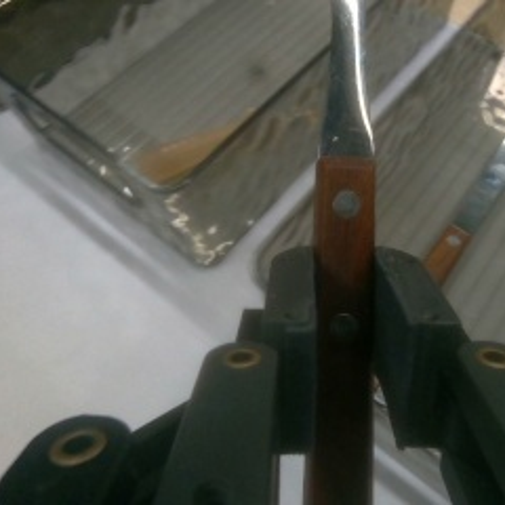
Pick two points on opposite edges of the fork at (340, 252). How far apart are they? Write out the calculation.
Real size: about 1.1 cm
Endpoints: (313, 252), (372, 253)
Apparent size = sqrt((372 - 313)^2 + (253 - 252)^2) = 59 px
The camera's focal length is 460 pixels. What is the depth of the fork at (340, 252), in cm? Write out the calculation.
Depth = focal length * real size / apparent size = 460 * 1.1 / 59 = 8.6 cm
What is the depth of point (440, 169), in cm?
27.1
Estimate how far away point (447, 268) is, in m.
0.24
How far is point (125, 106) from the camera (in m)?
0.29
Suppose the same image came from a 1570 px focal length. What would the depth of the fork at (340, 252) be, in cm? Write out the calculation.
Depth = focal length * real size / apparent size = 1570 * 1.1 / 59 = 29.3 cm
